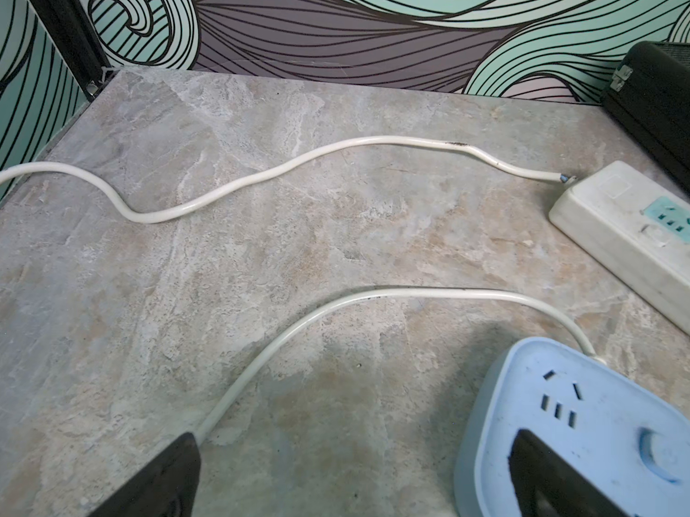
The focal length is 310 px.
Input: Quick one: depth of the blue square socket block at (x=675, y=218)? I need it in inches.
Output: 8.9 inches.
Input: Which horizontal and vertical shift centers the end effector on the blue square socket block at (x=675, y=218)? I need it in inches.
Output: Right by 9.2 inches, then up by 0.6 inches.
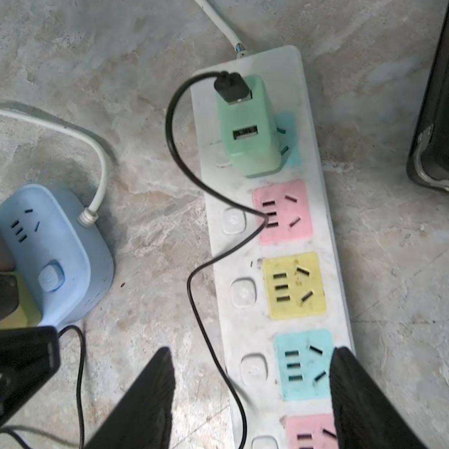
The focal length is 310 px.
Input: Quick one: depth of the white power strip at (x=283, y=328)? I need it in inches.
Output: 7.2 inches.
